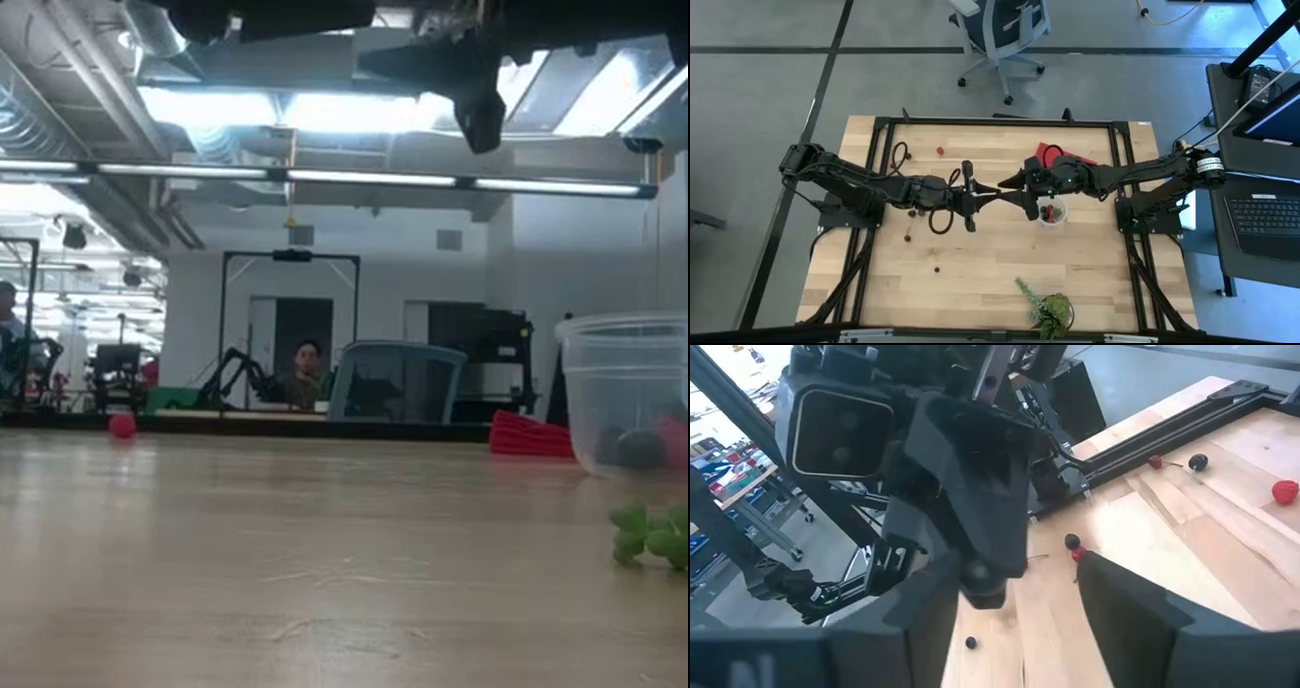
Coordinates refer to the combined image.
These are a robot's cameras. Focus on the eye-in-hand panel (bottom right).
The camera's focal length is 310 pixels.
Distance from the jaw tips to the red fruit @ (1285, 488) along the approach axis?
roughly 24.3 cm
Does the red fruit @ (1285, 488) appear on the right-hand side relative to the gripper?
yep
